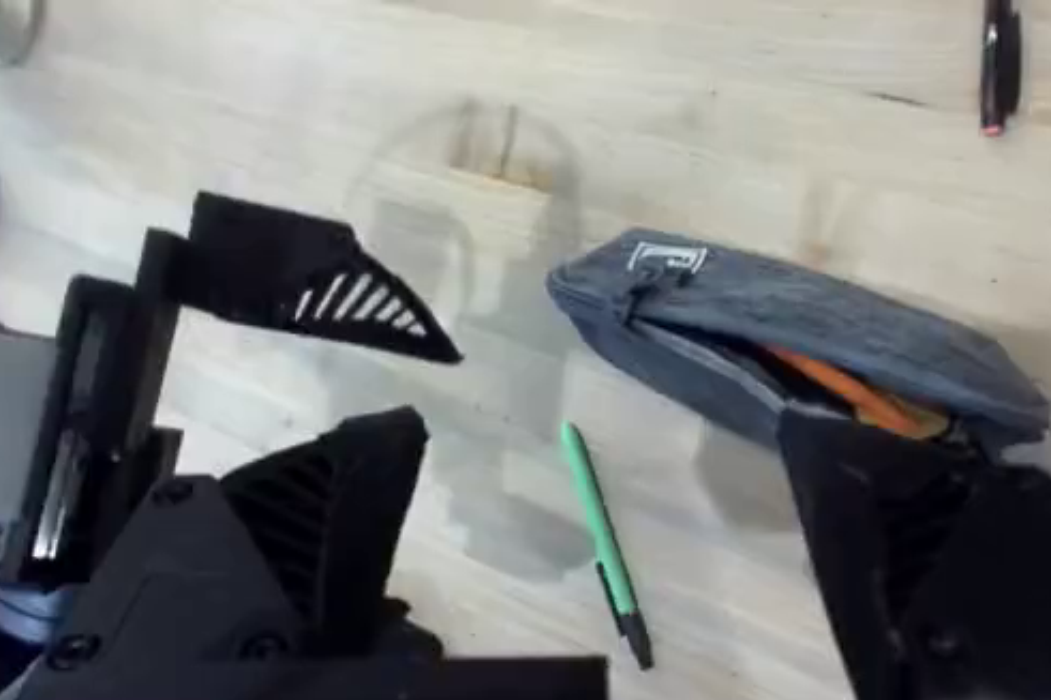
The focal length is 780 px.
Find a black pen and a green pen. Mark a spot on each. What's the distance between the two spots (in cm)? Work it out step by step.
Black pen: pixel (1002, 46), depth ~ 36.7 cm
Green pen: pixel (613, 570), depth ~ 44.6 cm
Difference in the image plane ~ 32.2 cm
Depth difference = 44.6 - 36.7 = 7.9 cm
Distance = sqrt(difference in the image plane**2 + depth difference**2) = sqrt(32.2**2 + 7.9**2) = 33.2 cm
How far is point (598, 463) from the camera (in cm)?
45.8
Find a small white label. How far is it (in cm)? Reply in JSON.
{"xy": [683, 257], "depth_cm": 37.9}
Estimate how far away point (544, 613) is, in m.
0.471
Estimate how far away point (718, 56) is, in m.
0.428
